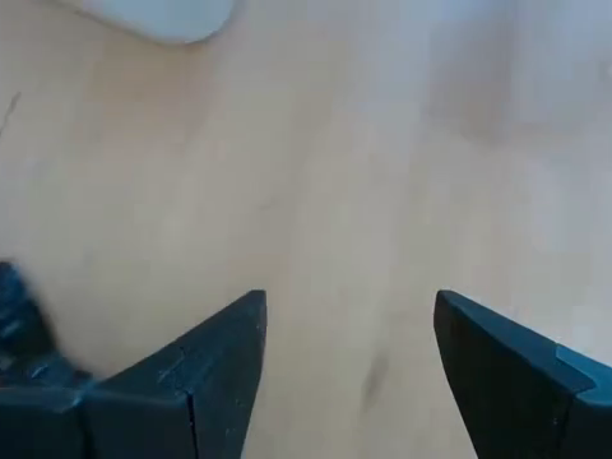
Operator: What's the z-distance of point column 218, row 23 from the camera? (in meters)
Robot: It's 0.186 meters away.
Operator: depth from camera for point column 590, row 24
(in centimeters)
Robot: Point column 590, row 24 sits about 25.1 centimeters away.
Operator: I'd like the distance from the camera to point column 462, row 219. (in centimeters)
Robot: Estimated at 19.1 centimeters.
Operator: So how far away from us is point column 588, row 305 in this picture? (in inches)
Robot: I'd estimate 7.7 inches.
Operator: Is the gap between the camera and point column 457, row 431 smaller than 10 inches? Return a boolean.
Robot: True
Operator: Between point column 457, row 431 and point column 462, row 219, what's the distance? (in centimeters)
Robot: They're about 9.1 centimeters apart.
